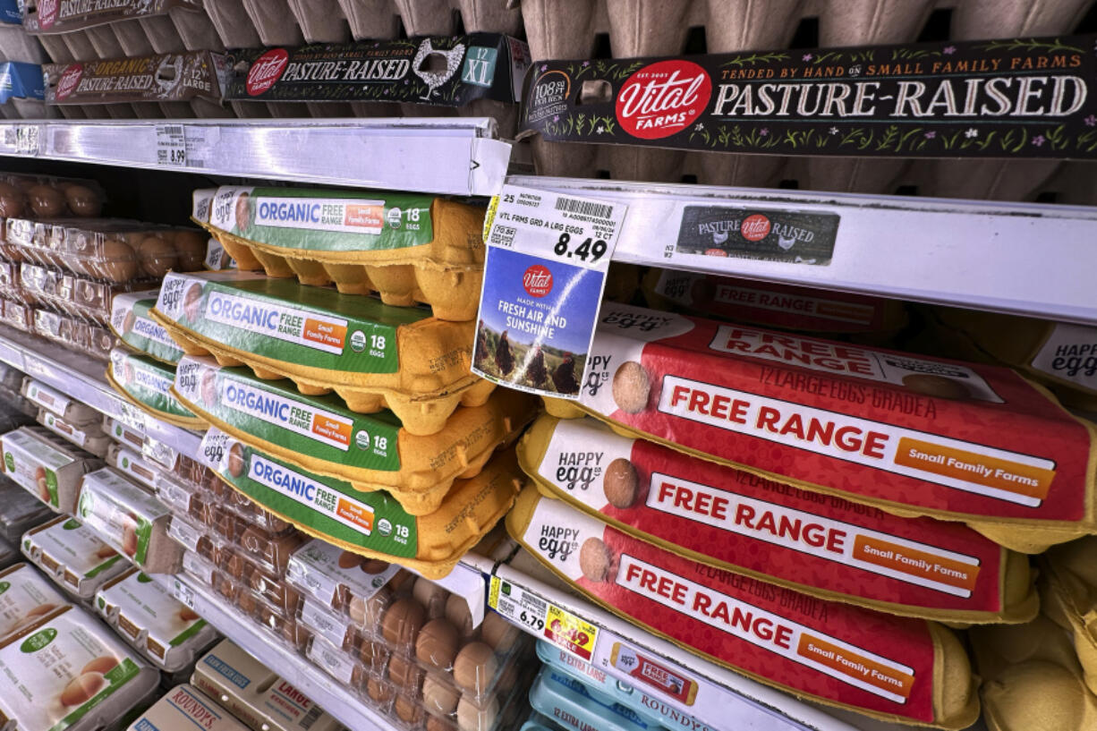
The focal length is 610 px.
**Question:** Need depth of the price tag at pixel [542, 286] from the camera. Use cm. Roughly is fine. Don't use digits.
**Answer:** Forty-three centimetres.

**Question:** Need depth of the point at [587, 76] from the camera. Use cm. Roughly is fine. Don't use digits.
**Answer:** Forty-one centimetres.

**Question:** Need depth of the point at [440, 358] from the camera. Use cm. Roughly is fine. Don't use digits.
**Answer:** Fifty-two centimetres.

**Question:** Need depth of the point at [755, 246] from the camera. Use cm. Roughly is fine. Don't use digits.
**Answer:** Thirty-six centimetres.

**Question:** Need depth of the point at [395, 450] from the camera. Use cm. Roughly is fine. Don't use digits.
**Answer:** Fifty-three centimetres.

